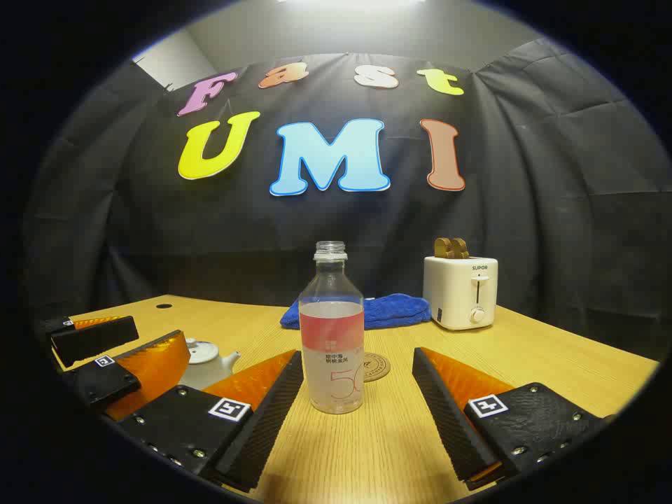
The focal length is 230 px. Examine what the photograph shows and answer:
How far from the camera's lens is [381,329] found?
1.413ft

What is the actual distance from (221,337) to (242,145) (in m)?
0.640

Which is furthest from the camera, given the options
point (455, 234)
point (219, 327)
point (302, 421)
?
point (455, 234)

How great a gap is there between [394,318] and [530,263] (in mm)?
584

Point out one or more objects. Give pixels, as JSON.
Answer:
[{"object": "capless clear plastic bottle", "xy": [331, 336]}]

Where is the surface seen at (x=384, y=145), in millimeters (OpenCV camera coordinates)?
(141, -370, 599)

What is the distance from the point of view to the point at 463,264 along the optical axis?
35.6 centimetres

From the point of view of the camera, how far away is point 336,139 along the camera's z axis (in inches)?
23.65

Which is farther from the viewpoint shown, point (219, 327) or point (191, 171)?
point (191, 171)

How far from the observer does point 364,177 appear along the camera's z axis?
599 millimetres

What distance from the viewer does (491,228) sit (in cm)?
58.1

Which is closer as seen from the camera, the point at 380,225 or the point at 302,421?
the point at 302,421

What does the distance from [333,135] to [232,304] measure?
67.1 centimetres

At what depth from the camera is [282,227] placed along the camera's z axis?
0.613 meters

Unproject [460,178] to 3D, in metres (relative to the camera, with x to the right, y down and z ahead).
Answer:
(0.392, -0.273, 0.594)

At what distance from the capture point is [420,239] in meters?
0.604

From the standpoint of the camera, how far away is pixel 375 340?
37.7 centimetres

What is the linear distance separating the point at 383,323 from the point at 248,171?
0.613 m
